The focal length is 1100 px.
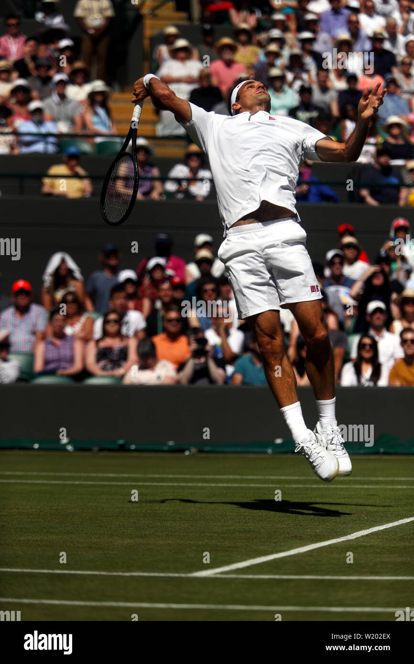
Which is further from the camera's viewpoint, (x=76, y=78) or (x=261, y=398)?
(x=76, y=78)

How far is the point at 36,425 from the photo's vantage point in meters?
12.0

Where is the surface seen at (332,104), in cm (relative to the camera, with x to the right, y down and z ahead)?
(201, -363, 1761)

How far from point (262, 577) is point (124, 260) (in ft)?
37.9

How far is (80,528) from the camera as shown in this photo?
5.82 meters

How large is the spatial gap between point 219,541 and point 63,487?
2.92m

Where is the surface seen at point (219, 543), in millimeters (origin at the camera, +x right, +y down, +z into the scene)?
(59, 1020, 5309)

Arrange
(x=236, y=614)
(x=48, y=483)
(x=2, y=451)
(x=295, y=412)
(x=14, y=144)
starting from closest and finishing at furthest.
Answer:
(x=236, y=614) → (x=295, y=412) → (x=48, y=483) → (x=2, y=451) → (x=14, y=144)

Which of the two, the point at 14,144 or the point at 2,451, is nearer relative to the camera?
the point at 2,451

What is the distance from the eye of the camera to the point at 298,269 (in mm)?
6637

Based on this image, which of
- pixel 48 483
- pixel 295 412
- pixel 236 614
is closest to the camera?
pixel 236 614

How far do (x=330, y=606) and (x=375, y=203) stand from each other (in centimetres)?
1299

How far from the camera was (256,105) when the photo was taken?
694cm

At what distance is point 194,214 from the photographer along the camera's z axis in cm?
1582

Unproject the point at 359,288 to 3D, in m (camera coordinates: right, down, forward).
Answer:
(1.92, -0.55, 13.88)

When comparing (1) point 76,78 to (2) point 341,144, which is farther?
(1) point 76,78

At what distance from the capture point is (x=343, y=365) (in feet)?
40.5

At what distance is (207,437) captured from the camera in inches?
470

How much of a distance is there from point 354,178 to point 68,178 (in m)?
4.32

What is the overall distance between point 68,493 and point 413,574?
3.62 meters

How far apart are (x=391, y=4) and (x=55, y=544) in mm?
17385

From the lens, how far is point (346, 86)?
60.1 ft

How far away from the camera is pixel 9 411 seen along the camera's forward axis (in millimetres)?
12000
